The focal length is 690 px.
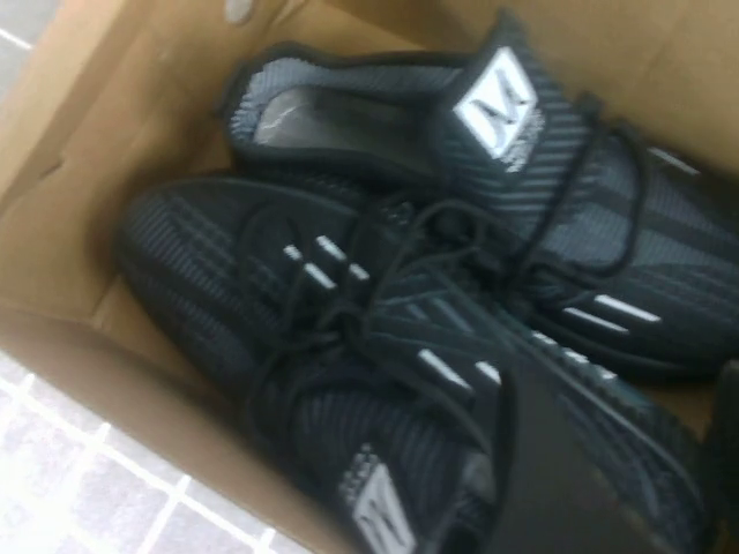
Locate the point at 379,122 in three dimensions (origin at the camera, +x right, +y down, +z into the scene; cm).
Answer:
(0.8, -6.5, 27.7)

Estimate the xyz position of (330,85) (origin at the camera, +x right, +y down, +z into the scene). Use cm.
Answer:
(-1.1, -7.9, 27.6)

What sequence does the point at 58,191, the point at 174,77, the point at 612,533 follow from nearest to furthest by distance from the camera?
the point at 612,533, the point at 58,191, the point at 174,77

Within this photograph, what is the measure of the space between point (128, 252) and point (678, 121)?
238mm

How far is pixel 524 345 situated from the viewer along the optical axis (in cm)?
25.1

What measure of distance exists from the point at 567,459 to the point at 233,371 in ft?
0.667

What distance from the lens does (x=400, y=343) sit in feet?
0.809

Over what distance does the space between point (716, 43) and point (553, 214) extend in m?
0.080

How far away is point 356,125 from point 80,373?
0.139m

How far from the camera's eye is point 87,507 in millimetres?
338

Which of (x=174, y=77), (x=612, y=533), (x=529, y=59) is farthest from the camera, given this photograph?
(x=174, y=77)

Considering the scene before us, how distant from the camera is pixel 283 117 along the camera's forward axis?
0.278 meters

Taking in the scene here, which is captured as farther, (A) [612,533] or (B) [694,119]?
(B) [694,119]

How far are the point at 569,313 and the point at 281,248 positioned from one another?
11.7cm

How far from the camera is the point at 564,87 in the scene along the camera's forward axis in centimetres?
31.9

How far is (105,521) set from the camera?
33.6cm

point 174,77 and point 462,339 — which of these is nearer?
point 462,339

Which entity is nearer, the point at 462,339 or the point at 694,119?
the point at 462,339

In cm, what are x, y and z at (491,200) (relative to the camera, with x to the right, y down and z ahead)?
(4.8, -3.1, 25.3)

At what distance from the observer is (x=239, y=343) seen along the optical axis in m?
0.270

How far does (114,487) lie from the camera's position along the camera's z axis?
0.339 meters

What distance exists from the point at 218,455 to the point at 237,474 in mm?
12

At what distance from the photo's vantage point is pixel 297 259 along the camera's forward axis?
26.3 cm
